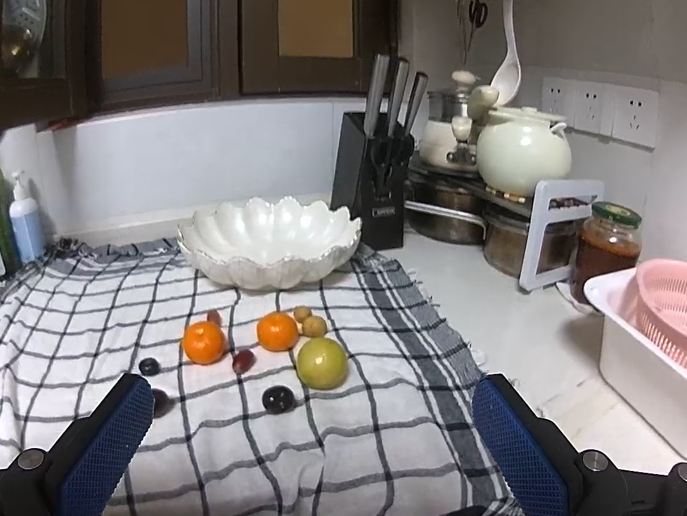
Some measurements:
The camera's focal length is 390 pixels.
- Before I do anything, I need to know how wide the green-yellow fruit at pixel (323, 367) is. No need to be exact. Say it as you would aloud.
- Forty-seven millimetres.
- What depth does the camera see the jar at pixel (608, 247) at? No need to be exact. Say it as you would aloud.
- Four hundred twenty-seven millimetres.
